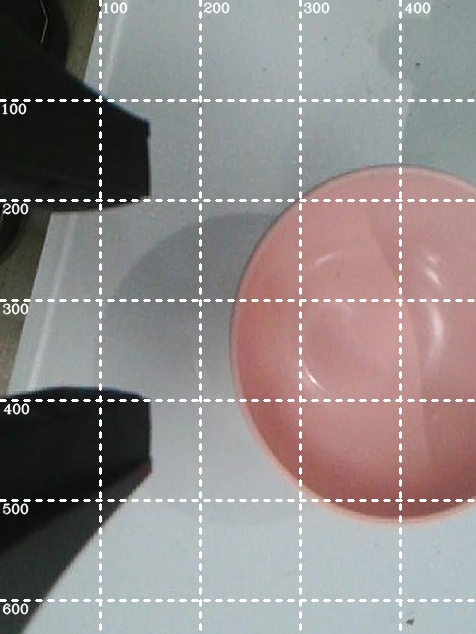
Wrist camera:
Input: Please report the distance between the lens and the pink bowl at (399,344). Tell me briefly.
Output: Roughly 31.3 centimetres.
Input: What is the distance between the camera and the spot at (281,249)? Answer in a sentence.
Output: The spot at (281,249) sits about 27.8 centimetres away.
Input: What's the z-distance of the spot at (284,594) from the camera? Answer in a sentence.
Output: The depth is 31.5 centimetres.
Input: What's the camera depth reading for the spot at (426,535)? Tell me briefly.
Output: About 32.7 centimetres.
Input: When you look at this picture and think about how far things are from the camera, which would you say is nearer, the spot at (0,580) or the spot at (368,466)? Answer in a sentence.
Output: That would be the spot at (0,580).
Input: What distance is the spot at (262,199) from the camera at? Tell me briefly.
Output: 31.5 centimetres, roughly.
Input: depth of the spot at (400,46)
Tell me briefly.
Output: Depth: 32.6 centimetres.
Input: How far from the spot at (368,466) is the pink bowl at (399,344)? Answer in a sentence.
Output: My estimate is 5.5 centimetres.
